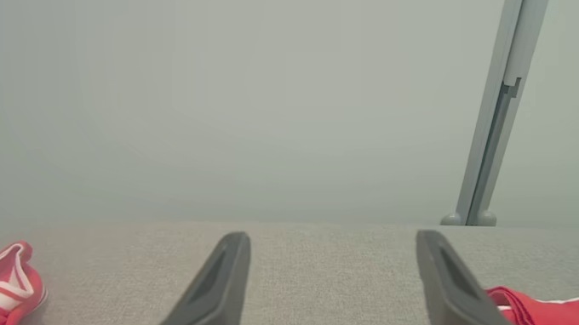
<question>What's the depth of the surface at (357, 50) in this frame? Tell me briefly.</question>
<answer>Somewhere near 67.4 cm.</answer>
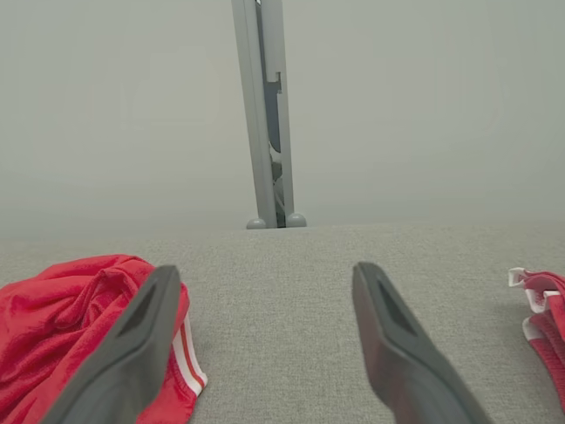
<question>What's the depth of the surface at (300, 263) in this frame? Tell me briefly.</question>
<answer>Somewhere near 43.6 cm.</answer>
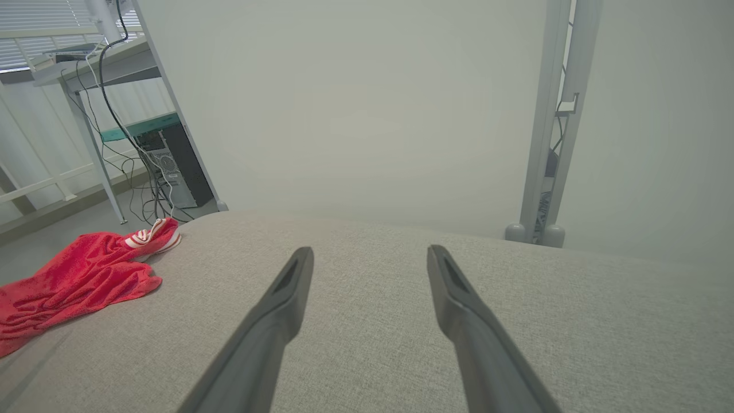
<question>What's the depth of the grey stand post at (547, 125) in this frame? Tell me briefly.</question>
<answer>Somewhere near 51.0 cm.</answer>
